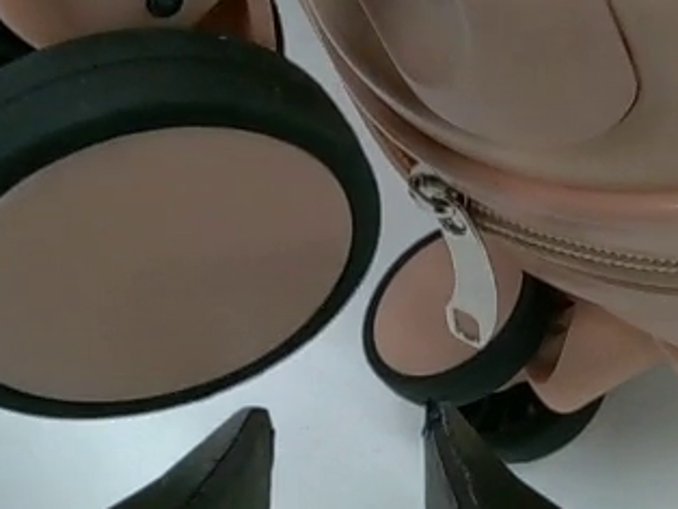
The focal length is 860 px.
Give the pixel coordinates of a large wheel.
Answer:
(141, 231)

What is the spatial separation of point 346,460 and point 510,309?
0.113 metres

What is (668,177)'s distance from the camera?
4.44 inches

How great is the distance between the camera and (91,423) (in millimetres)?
348

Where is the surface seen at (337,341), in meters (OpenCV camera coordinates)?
(0.000, 0.031, 0.297)

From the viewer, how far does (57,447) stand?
35.3 centimetres

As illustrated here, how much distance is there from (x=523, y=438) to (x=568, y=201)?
0.390 feet

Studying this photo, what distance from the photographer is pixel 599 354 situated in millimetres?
197

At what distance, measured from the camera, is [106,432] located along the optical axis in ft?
1.121

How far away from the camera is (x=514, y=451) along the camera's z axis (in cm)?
22.9

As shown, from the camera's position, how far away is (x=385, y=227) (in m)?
0.302

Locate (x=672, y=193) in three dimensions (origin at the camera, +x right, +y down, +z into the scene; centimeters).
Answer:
(4.5, -0.8, 11.5)

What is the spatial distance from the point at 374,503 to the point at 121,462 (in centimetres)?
11.5

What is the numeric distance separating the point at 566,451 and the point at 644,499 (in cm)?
2.6

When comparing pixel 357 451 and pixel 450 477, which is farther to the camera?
pixel 357 451

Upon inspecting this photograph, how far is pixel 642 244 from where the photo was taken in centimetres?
12.4

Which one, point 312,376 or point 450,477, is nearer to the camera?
point 450,477
